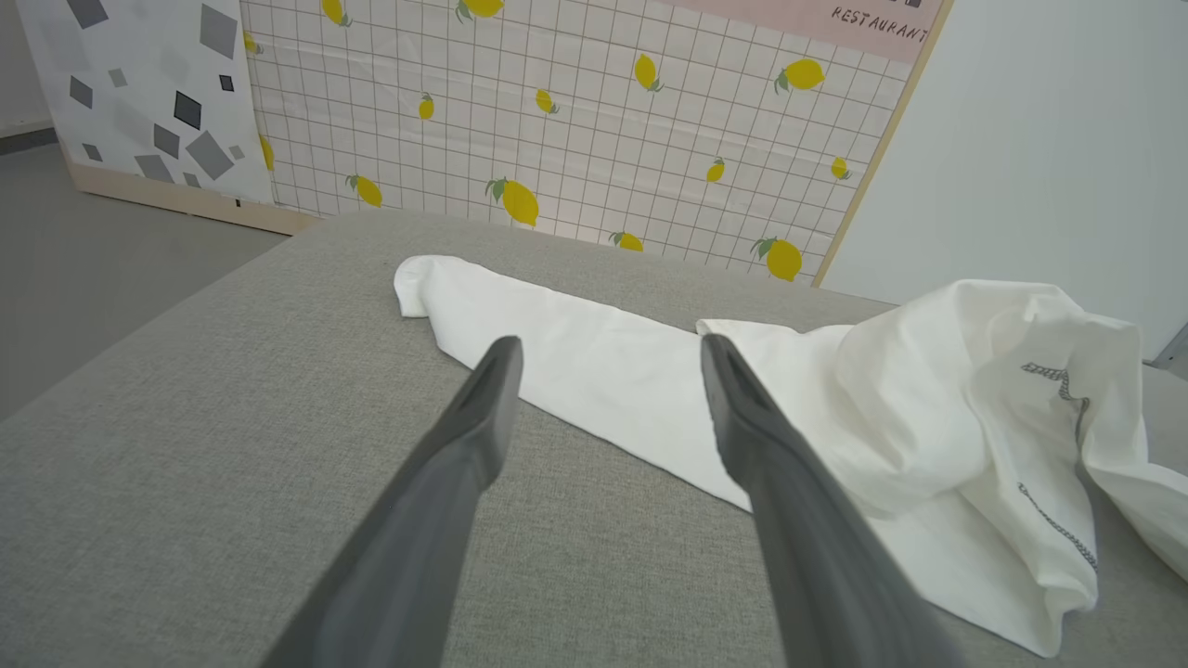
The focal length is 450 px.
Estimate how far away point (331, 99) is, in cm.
90.0
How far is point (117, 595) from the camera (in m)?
0.155
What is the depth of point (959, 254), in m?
1.073
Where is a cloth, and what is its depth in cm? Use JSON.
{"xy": [947, 397], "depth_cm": 25.4}
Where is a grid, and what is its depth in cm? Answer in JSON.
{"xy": [613, 159], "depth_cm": 91.8}
